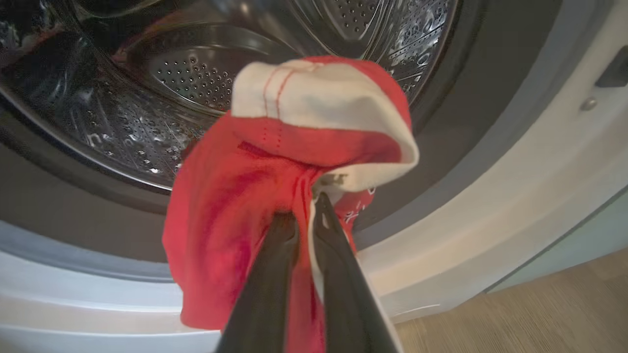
Does the washing machine near (514, 195) sit beyond the 100 millimetres mark from the camera?
Yes.
How much larger is the depth of the point at (404, 299) than that of the point at (438, 217)?
80 millimetres.
How far is the point at (552, 67) from me, looking through this camera?
93 millimetres.
camera to the point at (521, 243) distance pls
187 millimetres.
Find the distance between the washing machine near (514, 195) and the point at (519, 149).
54 millimetres.
